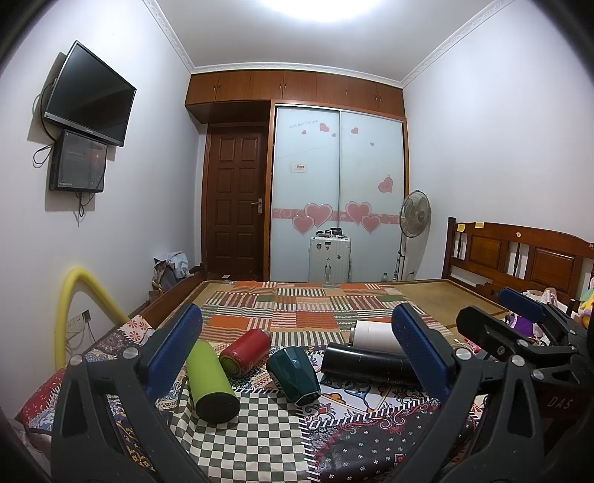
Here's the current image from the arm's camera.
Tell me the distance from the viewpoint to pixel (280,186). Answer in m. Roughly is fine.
2.30 metres from the camera.

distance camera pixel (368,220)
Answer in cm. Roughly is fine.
It's about 237 centimetres away.

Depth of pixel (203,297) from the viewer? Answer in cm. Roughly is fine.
Somewhere near 119 centimetres.

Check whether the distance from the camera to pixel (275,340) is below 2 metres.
Yes.

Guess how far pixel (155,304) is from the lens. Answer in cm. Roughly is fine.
That's 79 centimetres.

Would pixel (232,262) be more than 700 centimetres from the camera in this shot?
No.

